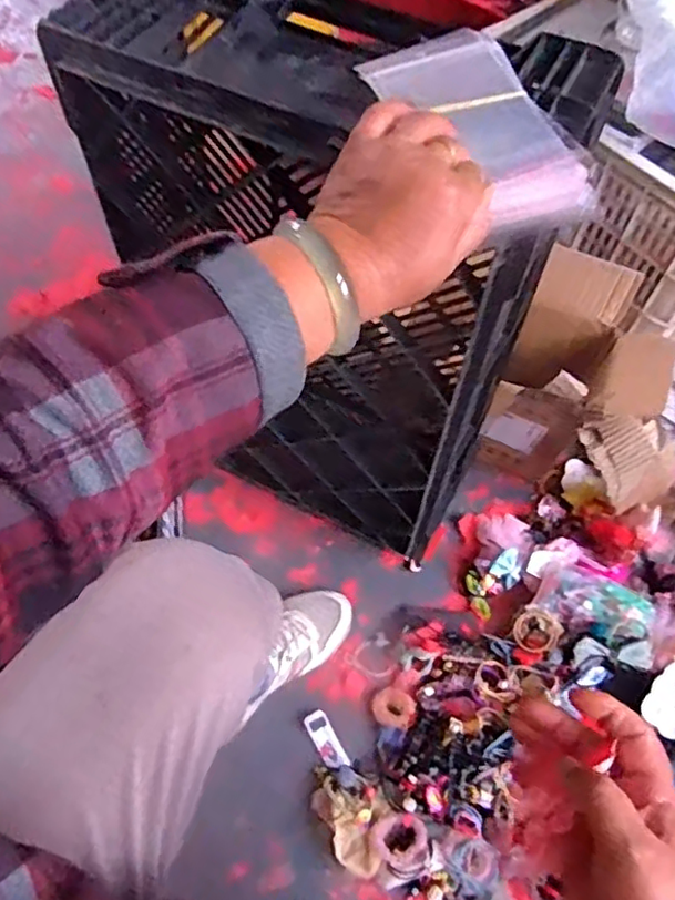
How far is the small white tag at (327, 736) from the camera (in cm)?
81.9
